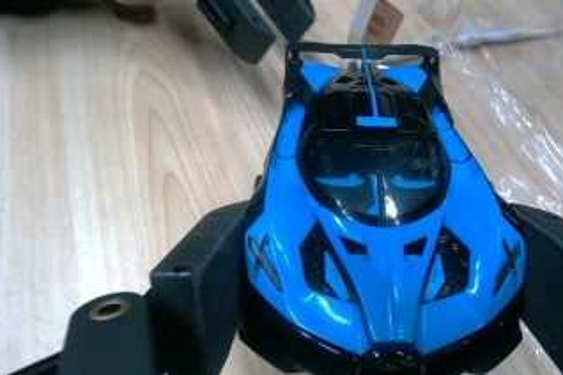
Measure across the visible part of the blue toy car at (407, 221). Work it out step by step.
True size: about 6.0 cm
Edge pixels: (247, 217), (516, 225)
Size in the image = sqrt((516 - 247)^2 + (225 - 217)^2) = 269 px
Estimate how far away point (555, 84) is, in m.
0.285
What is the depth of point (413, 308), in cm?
7.1
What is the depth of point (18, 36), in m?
0.246
